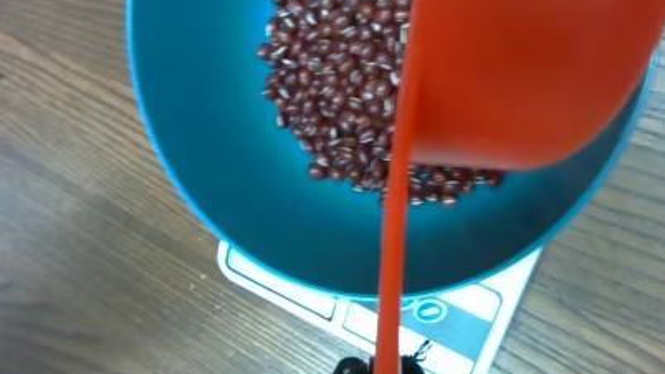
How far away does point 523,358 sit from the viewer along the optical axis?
24.8cm

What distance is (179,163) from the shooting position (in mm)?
195

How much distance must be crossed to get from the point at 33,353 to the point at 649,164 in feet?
1.34

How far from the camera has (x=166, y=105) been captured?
0.656ft

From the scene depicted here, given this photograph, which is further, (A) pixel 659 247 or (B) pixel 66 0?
(B) pixel 66 0

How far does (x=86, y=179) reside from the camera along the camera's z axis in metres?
0.35

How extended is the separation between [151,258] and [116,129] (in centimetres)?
8.1

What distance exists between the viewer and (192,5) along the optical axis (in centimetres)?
21.0

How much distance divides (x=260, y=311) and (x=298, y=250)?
0.440ft

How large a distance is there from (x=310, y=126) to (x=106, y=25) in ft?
0.58

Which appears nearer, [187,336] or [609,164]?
[609,164]

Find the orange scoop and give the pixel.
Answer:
(546, 30)

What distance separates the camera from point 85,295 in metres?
0.37

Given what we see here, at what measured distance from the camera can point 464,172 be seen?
0.660 ft

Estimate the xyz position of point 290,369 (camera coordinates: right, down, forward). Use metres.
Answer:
(-0.023, 0.104, 0.307)

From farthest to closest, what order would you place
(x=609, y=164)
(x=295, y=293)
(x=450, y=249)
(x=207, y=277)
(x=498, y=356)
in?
1. (x=207, y=277)
2. (x=295, y=293)
3. (x=498, y=356)
4. (x=450, y=249)
5. (x=609, y=164)

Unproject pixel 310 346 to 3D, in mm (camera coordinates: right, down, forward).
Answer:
(-12, 88, 299)

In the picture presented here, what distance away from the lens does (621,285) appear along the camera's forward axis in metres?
0.23
